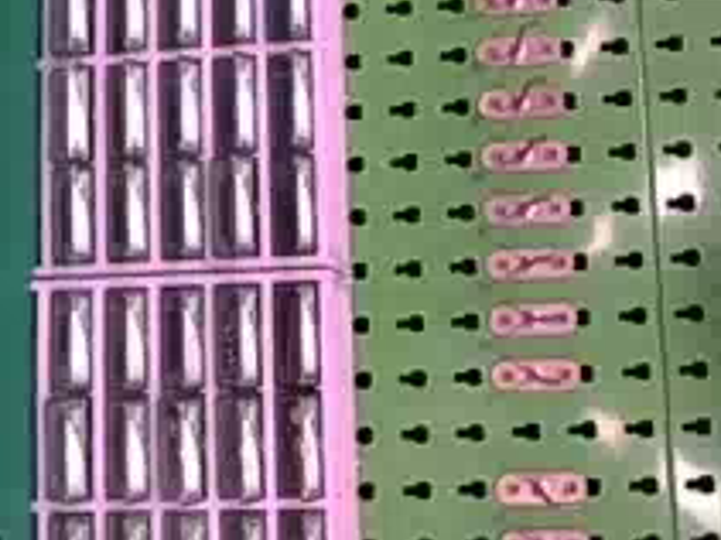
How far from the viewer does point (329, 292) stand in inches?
21.13

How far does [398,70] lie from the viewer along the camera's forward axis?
0.69 metres

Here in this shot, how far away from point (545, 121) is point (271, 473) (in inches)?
15.43

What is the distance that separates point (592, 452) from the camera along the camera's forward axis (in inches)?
25.51

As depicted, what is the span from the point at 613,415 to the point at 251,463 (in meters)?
0.33

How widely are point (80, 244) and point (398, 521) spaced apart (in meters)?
0.36

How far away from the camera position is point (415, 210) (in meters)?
0.69

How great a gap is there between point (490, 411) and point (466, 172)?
0.711 ft

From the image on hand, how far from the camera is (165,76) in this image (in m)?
0.56

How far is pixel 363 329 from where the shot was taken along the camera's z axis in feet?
2.25

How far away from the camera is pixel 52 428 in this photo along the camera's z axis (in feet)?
1.74

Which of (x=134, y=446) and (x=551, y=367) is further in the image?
(x=551, y=367)

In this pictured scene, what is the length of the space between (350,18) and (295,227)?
27.8 centimetres

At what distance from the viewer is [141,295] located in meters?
0.54

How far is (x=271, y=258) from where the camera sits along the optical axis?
20.90 inches

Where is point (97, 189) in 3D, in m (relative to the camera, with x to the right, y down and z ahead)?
(-0.195, -0.060, 0.547)

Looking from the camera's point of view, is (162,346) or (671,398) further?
(671,398)

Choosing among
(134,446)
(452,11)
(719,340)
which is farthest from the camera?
(452,11)

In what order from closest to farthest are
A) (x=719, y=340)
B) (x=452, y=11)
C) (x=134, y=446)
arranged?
(x=134, y=446) < (x=719, y=340) < (x=452, y=11)

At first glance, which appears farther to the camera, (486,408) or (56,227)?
(486,408)

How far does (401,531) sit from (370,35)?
45.5 cm

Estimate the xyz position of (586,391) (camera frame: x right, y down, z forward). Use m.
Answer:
(0.199, 0.107, 0.652)

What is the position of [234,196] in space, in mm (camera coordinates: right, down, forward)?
(-90, -53, 529)
